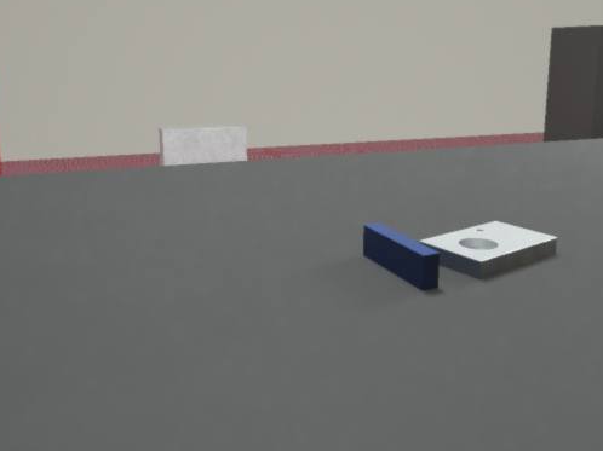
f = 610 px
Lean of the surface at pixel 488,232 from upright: 89 degrees
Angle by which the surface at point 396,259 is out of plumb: 0 degrees
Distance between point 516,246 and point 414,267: 7 centimetres
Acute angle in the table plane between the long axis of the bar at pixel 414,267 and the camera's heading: 23 degrees
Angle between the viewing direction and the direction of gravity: 74 degrees
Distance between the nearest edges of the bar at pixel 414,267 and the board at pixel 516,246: 2 centimetres
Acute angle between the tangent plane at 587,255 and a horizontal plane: 0 degrees
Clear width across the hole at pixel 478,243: 2 centimetres
